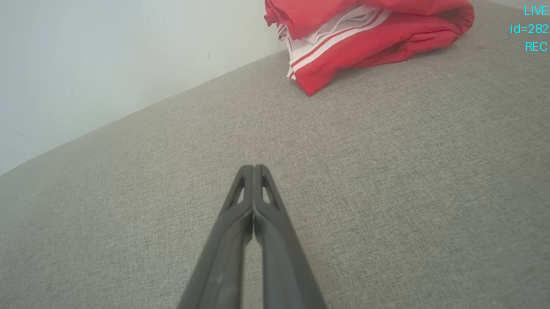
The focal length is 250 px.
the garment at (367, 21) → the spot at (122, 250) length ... 0.287 m
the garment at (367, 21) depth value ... 0.230 m
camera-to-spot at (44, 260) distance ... 0.196 m
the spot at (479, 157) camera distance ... 0.153 m
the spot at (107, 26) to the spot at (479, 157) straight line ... 0.596 m
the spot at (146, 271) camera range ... 0.159 m
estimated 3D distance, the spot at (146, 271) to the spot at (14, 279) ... 0.145 m
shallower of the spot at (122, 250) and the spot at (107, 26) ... the spot at (122, 250)
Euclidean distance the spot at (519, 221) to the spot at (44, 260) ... 0.336 m
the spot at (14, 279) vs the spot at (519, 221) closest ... the spot at (519, 221)
